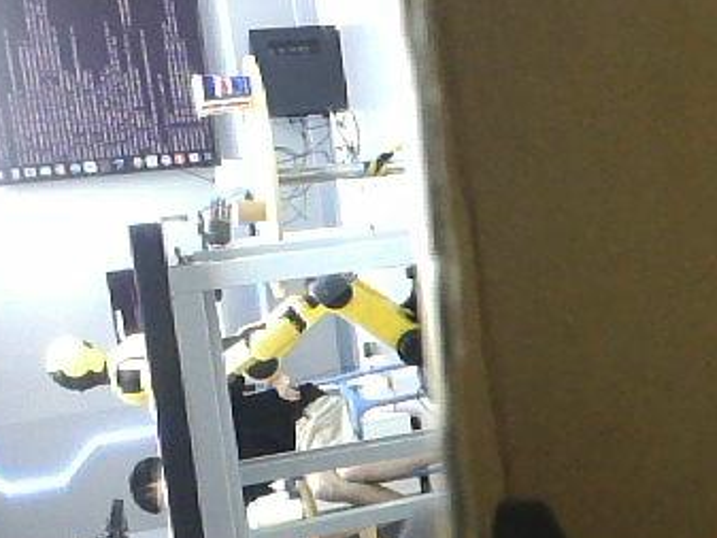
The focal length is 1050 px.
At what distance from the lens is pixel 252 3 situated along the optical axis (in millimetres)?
4922

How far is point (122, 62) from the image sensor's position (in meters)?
4.833

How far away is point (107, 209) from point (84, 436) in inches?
41.49

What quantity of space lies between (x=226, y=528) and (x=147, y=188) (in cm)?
328.9

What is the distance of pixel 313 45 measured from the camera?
472.2 centimetres

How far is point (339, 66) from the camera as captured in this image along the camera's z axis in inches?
187.20

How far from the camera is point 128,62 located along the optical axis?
4838 millimetres

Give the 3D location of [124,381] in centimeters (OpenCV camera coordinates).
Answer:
(-61.6, 30.2, 288.1)

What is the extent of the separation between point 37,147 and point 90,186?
0.267m

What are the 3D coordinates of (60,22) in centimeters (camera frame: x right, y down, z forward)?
(-126.9, -106.2, 477.9)

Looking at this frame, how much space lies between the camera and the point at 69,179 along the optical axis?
486.0cm

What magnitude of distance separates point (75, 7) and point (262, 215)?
1360mm

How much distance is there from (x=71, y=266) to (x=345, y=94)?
4.760 feet

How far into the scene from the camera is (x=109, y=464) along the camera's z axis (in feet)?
16.489

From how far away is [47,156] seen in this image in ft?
15.867

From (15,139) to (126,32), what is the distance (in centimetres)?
66.6

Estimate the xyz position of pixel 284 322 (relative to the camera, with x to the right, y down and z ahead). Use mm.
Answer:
(-259, 188, 3742)

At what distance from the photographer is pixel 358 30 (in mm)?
4728
